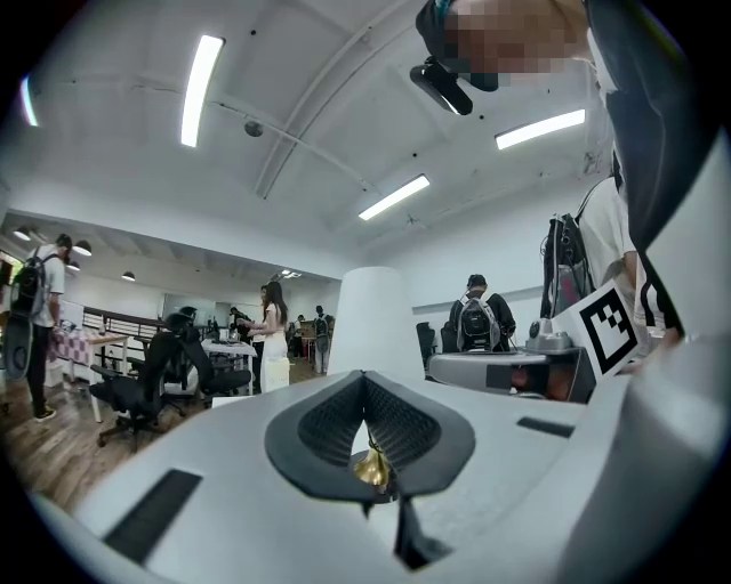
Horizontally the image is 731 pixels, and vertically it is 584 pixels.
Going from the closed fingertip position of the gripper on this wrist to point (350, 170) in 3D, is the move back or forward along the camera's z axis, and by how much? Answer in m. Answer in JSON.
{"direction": "forward", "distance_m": 1.856}

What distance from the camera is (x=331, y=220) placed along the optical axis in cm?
356.4

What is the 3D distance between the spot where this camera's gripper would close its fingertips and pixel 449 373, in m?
0.07

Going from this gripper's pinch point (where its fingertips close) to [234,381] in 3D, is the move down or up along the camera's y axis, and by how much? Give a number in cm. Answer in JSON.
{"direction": "down", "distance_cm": 96.3}

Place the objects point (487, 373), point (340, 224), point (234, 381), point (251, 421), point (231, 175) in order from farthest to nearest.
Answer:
1. point (340, 224)
2. point (231, 175)
3. point (234, 381)
4. point (487, 373)
5. point (251, 421)

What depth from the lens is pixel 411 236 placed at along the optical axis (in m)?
3.63

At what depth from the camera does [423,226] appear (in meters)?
3.14

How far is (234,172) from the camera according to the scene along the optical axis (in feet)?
6.87

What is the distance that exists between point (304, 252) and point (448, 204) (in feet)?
9.49

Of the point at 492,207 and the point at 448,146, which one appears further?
the point at 492,207

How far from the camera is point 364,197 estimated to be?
2.92 m

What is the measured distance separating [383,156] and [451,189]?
4.343 feet

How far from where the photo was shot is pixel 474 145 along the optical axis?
172.4 cm

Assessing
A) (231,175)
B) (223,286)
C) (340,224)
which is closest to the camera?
(231,175)

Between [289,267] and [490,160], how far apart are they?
374.0 centimetres

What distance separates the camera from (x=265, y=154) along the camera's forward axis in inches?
75.51

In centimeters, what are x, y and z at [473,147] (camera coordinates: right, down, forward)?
(151.8, -203.2, 176.3)

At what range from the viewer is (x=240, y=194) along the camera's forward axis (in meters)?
2.35

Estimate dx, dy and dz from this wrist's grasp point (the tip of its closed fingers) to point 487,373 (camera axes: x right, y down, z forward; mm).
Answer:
(89, 13, 4)

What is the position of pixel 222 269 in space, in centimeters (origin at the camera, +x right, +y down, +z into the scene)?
(-458.0, -68.6, 453.5)

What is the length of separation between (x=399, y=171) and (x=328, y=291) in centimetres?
396.4

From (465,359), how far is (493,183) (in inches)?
139.07

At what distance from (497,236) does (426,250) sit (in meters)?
1.36

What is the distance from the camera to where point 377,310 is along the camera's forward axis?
24.1cm

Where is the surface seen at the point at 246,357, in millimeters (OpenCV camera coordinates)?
(-2252, 1256, 2741)

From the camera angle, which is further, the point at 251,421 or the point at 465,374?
the point at 465,374

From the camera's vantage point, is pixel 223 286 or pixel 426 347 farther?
pixel 223 286
